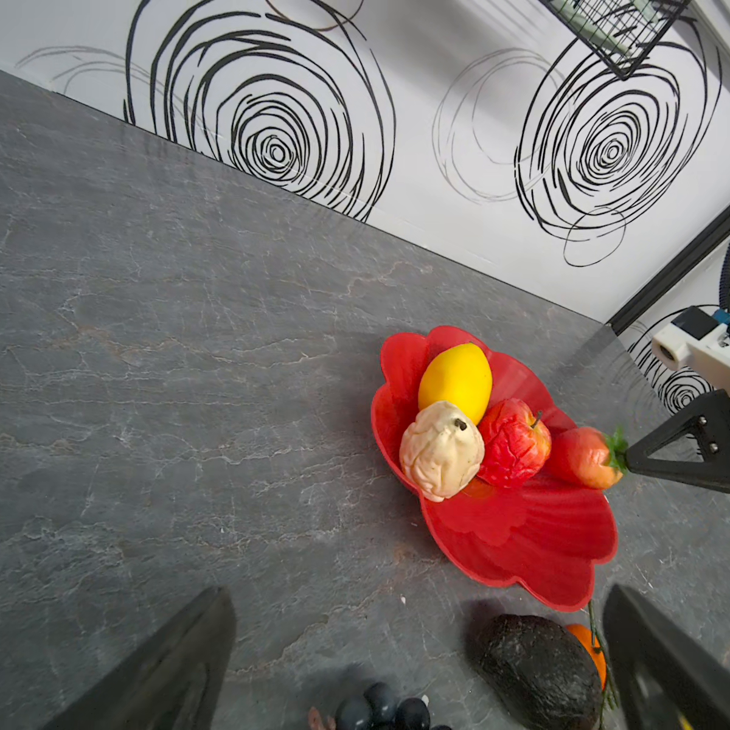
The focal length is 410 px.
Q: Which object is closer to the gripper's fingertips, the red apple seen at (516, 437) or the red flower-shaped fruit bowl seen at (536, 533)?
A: The red apple.
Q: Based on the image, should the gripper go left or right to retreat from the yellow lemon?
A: Left.
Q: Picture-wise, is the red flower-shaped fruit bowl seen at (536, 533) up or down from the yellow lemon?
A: Down.
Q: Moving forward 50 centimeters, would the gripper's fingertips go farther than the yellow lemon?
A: Yes.
